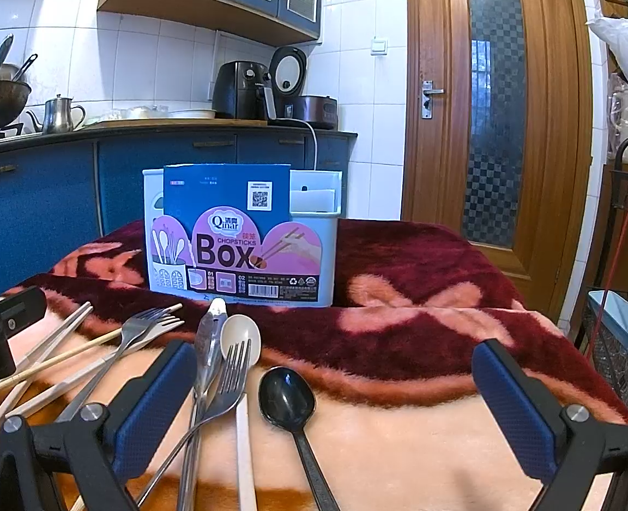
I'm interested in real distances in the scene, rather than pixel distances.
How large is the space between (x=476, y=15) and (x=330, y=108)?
2.774 feet

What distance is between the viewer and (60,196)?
0.571 meters

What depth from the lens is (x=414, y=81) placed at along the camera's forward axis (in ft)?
4.374

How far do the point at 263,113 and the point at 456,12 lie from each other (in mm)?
1007

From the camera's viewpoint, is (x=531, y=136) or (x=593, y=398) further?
(x=531, y=136)

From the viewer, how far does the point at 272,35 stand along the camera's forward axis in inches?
56.68

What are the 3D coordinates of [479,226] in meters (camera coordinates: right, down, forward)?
(0.745, -0.126, 1.374)

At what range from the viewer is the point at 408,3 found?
1.215 metres

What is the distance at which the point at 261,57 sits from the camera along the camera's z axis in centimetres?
159.0

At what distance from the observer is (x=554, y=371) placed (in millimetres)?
177

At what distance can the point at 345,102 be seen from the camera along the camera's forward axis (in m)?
1.570

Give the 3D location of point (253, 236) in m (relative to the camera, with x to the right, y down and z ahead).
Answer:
(-0.051, -0.015, 0.275)

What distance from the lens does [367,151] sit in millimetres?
1584

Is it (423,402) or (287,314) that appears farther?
(287,314)

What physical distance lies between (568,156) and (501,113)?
35.0 cm

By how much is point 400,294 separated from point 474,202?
1233 mm

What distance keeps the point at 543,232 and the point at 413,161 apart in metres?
0.684

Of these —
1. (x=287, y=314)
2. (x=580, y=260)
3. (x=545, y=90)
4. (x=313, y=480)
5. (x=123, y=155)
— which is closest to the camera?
(x=313, y=480)

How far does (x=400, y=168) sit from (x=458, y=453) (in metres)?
1.521

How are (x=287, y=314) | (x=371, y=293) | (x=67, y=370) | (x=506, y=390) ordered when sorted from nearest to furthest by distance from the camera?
(x=506, y=390) < (x=67, y=370) < (x=287, y=314) < (x=371, y=293)

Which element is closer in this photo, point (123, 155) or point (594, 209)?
point (123, 155)

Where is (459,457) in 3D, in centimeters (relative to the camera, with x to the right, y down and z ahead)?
(6.9, 9.9, 12.9)

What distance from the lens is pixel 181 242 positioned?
11.18 inches
